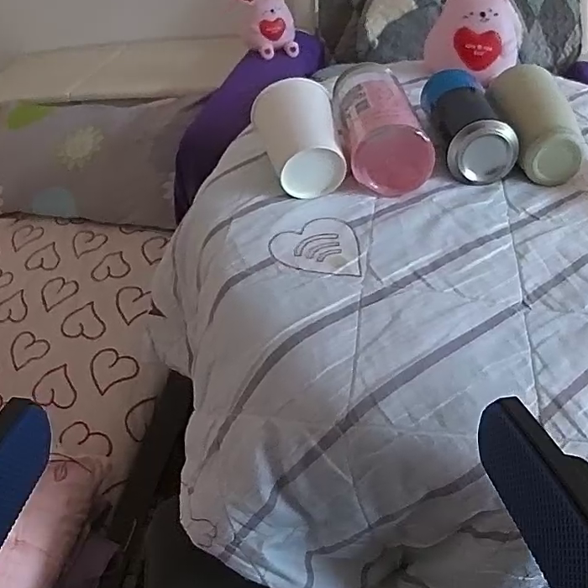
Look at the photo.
what's the real distance the heart-print mattress @ [4, 306] to the white paper cup @ [302, 142]
=> About 81.3 centimetres.
The heart-print mattress @ [4, 306] is how far from the camera?
=> About 94.8 centimetres.
Estimate how far from the lens the green cup @ [538, 125] is.
=> About 37.4 centimetres.
Please work out how wide the white paper cup @ [302, 142] is.
=> About 5.5 centimetres.
For this image, determine the depth of the dark metal cup @ [475, 133].
=> About 37.3 centimetres.
